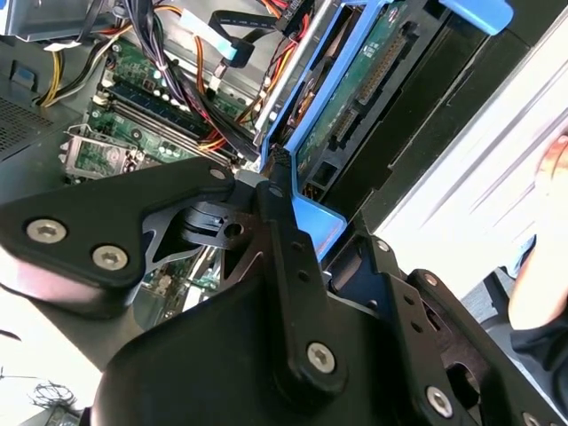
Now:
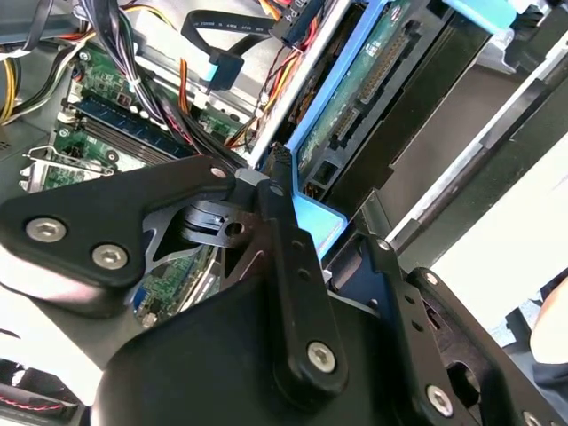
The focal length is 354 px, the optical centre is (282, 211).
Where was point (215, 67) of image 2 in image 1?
[235, 50]
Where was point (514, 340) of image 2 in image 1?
[495, 312]
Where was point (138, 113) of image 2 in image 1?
[160, 96]
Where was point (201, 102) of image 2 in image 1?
[214, 86]
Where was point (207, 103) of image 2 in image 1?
[218, 89]
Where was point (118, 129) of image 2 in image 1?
[144, 109]
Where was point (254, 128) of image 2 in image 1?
[257, 109]
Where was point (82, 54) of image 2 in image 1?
[114, 46]
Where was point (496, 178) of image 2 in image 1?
[440, 134]
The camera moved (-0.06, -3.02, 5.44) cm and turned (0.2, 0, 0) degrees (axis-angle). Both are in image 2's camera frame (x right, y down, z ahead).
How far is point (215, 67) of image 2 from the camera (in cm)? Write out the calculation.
In image 1: (235, 50)
Lens distortion: small
Corrected for the turn = (235, 50) rotated by (-0.2, 0, 0) degrees = (235, 51)
Disparity in x = 235 - 215 = 20 px
Pixels from centre = 235 - 282 = -47 px
Depth = (focal length * move right - pixels from centre * move ahead) / disparity = (354 * (-0.06) - (-47) * 5.44) / 20 = (-21.24 - (-255.68)) / 20 = 234.44 / 20 = 11.7 cm
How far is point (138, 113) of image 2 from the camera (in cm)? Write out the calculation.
In image 1: (160, 96)
Lens distortion: small
Corrected for the turn = (160, 96) rotated by (-0.2, 0, 0) degrees = (160, 97)
Disparity in x = 160 - 138 = 22 px
Pixels from centre = 160 - 282 = -122 px
Depth = (focal length * move right - pixels from centre * move ahead) / disparity = (354 * (-0.06) - (-122) * 5.44) / 22 = (-21.24 - (-663.68)) / 22 = 642.44 / 22 = 29.2 cm
